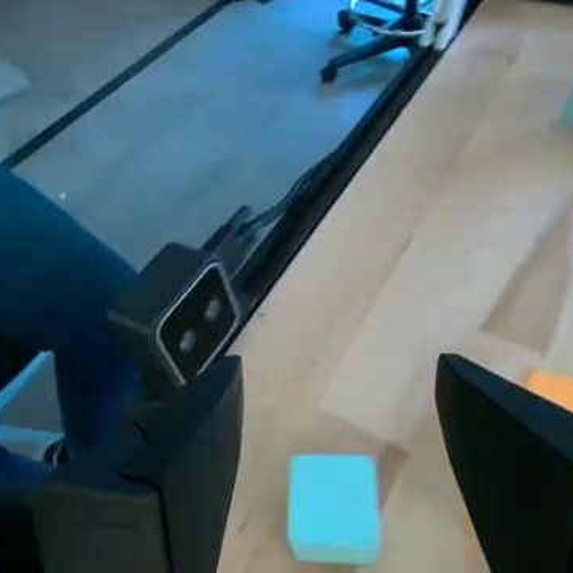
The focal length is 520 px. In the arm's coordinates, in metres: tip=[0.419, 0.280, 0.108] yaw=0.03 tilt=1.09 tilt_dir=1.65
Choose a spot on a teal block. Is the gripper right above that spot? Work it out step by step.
Teal block: at (335, 535)
Going straight down, the gripper lands at: (348, 509)
Gap right in the image ~ -0.004 m
Gap up in the image ~ -0.008 m
Image right, in the arm's axes = (cos(yaw), sin(yaw)) = (cos(0.03), sin(0.03)) = (1.000, 0.030)
Image up, in the arm's axes = (-sin(yaw), cos(yaw)) = (-0.030, 1.000)
Move = gap right * image right + gap up * image up = -0.004 * (1.000, 0.030) + (-0.008) * (-0.030, 1.000) = (-0.004, -0.008) m
Goal = tip + move = (0.419, 0.280) + (-0.004, -0.008) = (0.415, 0.272) m
Length of the move = sqrt((-0.004)**2 + (-0.008)**2) = 0.009 m
Lined up (within 0.02 m)? 0.009 < 0.02, so yes
